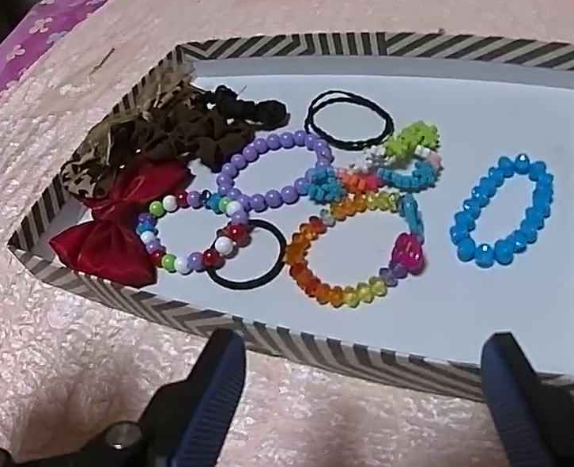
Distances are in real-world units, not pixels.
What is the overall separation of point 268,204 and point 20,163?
0.292 m

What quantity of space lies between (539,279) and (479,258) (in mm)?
30

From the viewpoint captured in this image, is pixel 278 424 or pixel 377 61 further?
pixel 377 61

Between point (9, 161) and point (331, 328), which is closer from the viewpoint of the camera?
point (331, 328)

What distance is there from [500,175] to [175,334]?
18.9 cm

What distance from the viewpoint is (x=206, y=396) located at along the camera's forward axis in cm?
9.1

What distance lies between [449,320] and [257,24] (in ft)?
1.250

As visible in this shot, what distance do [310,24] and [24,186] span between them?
30.4 centimetres

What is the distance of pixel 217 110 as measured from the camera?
32.0 centimetres

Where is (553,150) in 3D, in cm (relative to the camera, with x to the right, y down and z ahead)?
(15.2, -4.7, 24.5)

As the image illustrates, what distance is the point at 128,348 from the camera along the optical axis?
0.792ft

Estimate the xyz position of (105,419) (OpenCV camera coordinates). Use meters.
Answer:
(-0.093, 0.091, 0.217)

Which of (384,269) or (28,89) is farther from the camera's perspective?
(28,89)

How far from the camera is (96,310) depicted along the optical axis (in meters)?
0.265

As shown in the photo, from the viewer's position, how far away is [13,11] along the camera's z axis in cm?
147.1

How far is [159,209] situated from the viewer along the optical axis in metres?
0.295

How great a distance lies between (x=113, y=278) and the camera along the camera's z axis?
10.17 inches

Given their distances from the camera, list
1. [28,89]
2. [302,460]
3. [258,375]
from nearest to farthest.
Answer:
[302,460]
[258,375]
[28,89]

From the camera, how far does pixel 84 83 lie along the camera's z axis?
1.620ft

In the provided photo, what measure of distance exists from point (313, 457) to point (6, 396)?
187 mm

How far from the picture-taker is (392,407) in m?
0.185

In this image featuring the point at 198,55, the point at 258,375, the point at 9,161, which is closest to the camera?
the point at 258,375

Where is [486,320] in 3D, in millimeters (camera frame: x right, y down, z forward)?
(86, 38, 195)
